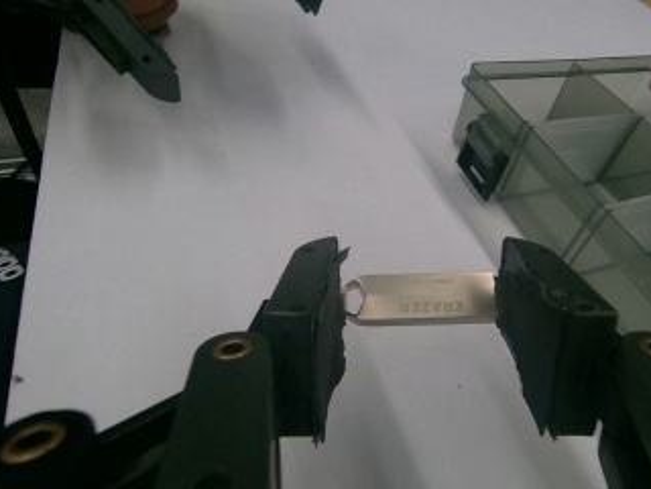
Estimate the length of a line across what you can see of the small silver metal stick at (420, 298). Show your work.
True span ≈ 1.1 cm
Endpoints: (420, 274), (420, 324)
Apparent span = 324 − 274 = 50 px
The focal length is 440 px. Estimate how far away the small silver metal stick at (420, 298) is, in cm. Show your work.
Depth = focal length × true span / apparent span = 440 × 1.1 / 50 = 9.7 cm
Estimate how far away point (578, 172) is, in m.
0.22
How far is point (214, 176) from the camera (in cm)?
19.6
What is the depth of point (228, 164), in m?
0.20
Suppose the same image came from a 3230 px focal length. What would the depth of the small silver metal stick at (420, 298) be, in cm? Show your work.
Depth = focal length × true span / apparent span = 3230 × 1.1 / 50 = 71.1 cm
